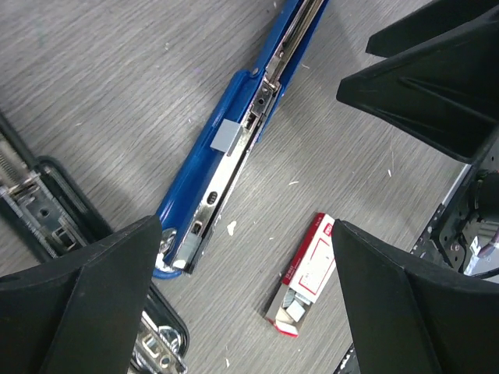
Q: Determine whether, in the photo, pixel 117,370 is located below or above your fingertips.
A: Below
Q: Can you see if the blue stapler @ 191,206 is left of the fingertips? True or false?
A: True
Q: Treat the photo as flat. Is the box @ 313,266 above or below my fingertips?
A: Below
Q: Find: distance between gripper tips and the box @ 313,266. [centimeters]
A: 12.6 centimeters
